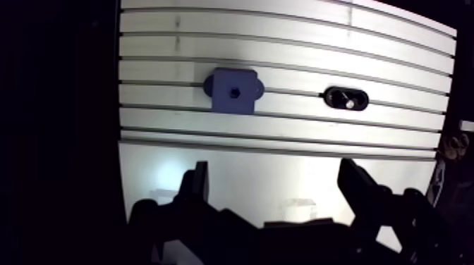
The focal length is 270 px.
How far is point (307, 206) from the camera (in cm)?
59.9
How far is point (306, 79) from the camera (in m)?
0.522
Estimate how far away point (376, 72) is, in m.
0.511
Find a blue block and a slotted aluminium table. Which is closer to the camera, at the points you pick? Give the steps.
Blue block: pixel (243, 99), depth ~ 46.5 cm
Slotted aluminium table: pixel (282, 63), depth ~ 51.2 cm
Depths: 46.5 < 51.2
Closer: blue block
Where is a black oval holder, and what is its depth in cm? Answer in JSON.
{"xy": [332, 97], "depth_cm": 52.0}
